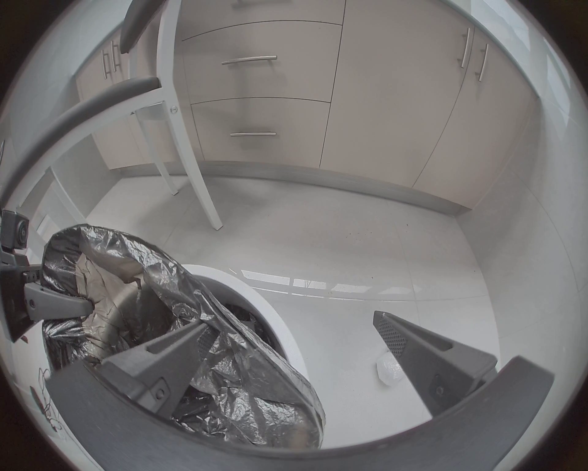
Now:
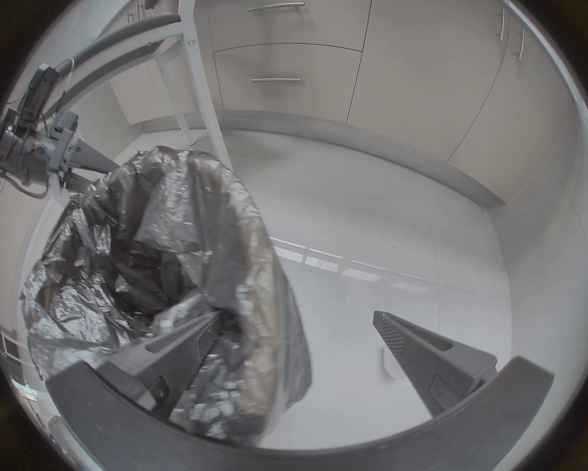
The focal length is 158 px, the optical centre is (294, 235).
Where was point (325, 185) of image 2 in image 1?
[307, 229]
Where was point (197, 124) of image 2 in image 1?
[179, 172]
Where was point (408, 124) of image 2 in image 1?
[374, 162]
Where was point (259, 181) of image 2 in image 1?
[248, 232]
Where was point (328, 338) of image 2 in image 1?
[329, 363]
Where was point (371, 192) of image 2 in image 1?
[347, 229]
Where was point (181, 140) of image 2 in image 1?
[164, 189]
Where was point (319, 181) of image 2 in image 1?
[301, 226]
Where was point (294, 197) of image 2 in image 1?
[281, 245]
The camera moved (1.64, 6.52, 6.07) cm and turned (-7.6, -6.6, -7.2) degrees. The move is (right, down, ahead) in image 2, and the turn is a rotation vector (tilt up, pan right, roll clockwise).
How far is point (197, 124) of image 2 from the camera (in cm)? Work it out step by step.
Match in image 1: (179, 172)
Lens distortion: too large to triangulate
Depth ≈ 60.4 cm
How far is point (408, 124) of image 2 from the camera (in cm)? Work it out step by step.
Match in image 1: (374, 162)
Lens distortion: too large to triangulate
Depth ≈ 35.1 cm
